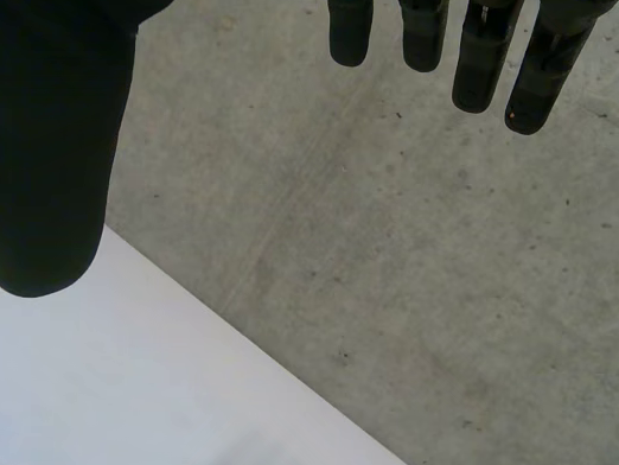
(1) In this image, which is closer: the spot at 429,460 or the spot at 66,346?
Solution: the spot at 66,346
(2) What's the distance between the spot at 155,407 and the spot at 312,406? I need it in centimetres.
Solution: about 25.9 cm
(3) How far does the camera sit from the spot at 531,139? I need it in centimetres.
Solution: about 63.2 cm
